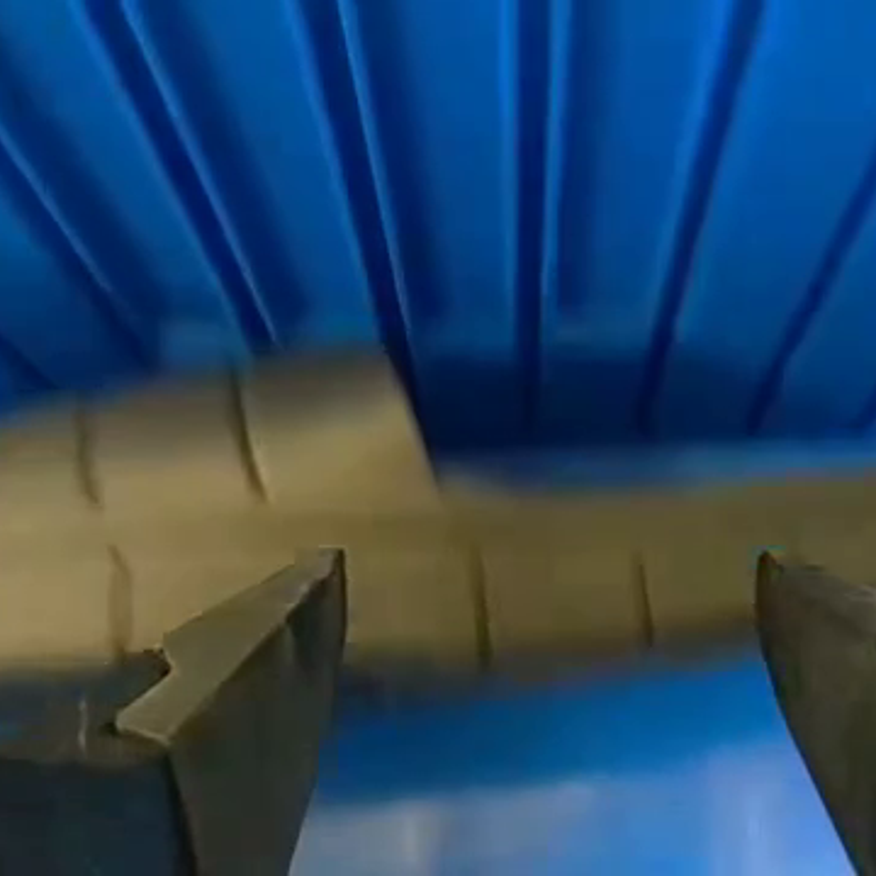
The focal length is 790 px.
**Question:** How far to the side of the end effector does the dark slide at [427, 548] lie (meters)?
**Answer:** left by 0.019 meters

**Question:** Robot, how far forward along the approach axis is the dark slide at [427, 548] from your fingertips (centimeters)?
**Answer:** 1.2 centimeters

